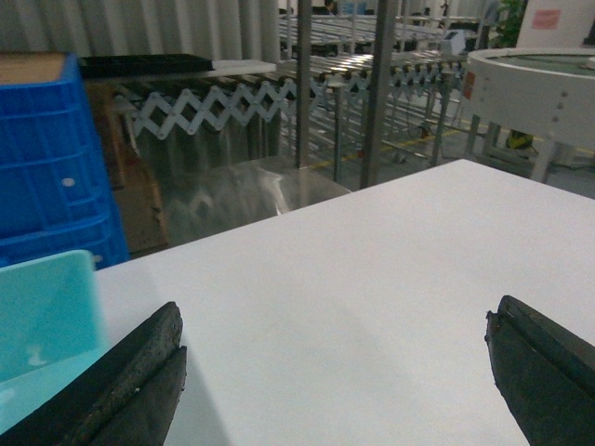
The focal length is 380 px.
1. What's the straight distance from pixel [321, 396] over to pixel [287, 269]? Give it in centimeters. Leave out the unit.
19.5
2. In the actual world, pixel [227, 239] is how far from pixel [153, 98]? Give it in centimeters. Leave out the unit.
90.5
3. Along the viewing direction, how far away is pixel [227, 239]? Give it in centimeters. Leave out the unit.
55.4
